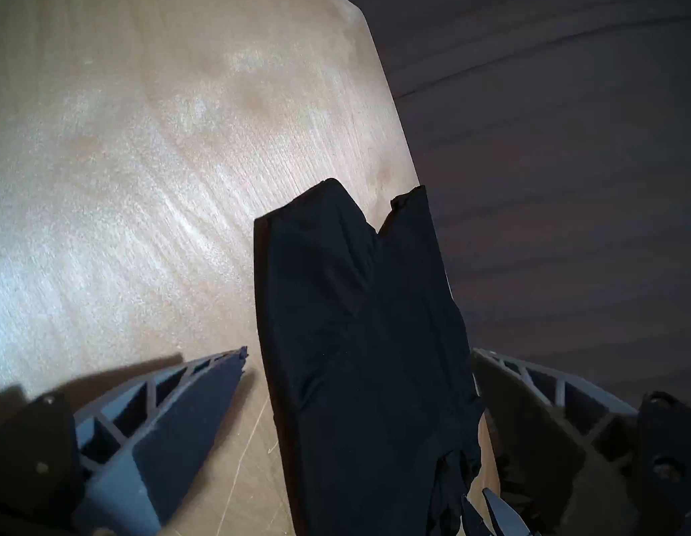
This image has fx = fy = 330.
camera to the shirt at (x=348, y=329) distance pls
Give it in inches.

10.3 inches

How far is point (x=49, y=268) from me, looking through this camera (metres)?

0.102 metres

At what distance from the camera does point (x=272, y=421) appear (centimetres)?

18.3 centimetres

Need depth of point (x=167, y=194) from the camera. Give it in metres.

0.151 metres

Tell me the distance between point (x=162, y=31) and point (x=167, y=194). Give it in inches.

3.8 inches

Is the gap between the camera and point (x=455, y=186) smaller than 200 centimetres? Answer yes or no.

yes

